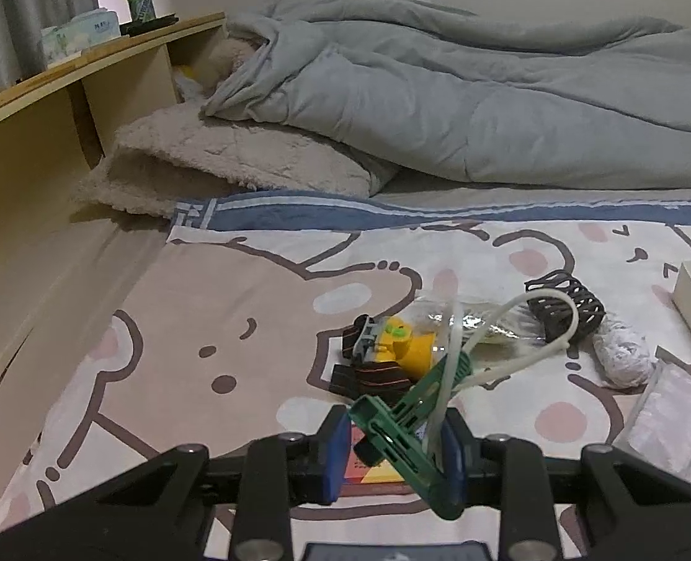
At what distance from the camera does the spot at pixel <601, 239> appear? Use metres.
roughly 0.502 metres
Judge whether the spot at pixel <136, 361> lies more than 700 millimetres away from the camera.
no
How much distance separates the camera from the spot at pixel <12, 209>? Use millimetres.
roughly 734 millimetres
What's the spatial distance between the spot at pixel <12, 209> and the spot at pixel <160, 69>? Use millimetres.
roughly 423 millimetres
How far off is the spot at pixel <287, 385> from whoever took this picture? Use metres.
roughly 0.418 metres
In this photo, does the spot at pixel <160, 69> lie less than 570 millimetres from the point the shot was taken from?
no
